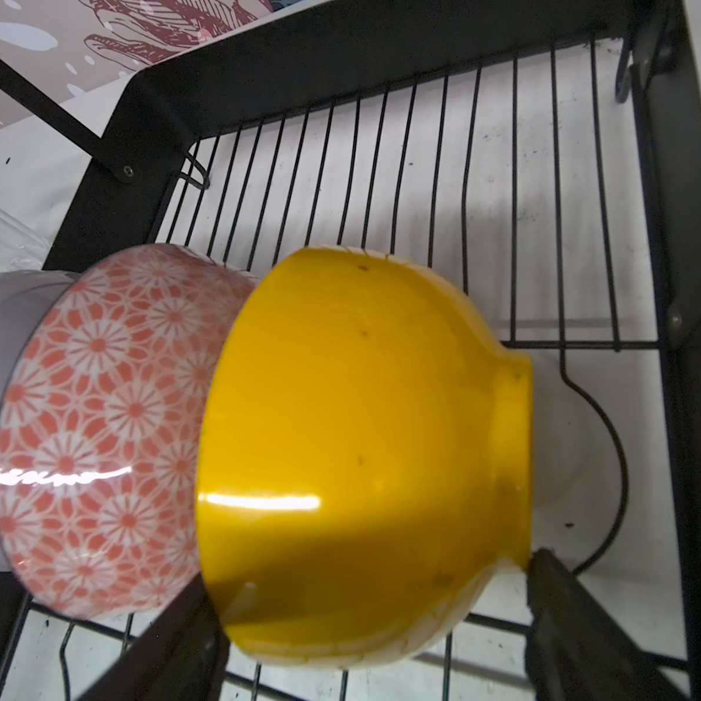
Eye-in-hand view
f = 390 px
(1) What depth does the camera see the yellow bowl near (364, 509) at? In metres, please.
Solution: 0.075 metres.
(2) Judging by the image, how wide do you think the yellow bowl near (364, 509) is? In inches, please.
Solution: 2.7 inches.
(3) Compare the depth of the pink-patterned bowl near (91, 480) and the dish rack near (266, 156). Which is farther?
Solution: The dish rack.
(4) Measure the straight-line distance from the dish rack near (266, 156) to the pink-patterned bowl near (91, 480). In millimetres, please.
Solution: 238 millimetres.
